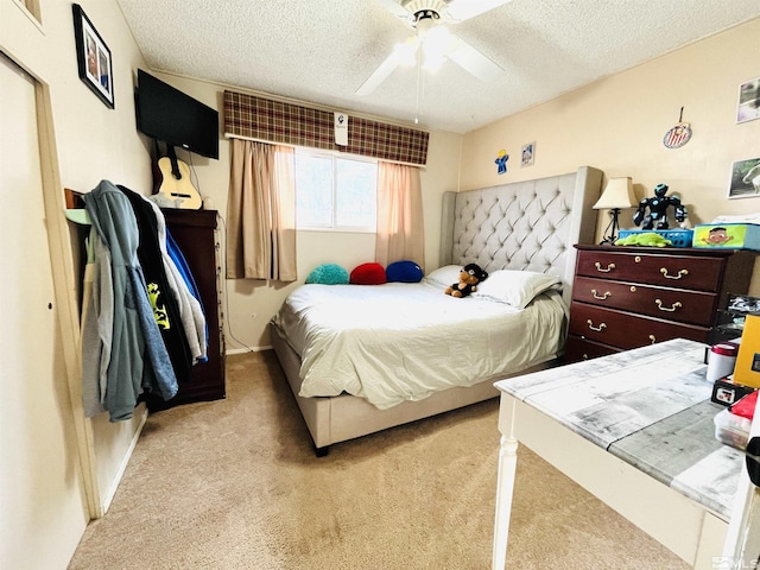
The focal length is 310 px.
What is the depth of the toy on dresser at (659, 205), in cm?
195.0
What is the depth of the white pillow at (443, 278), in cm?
324.0
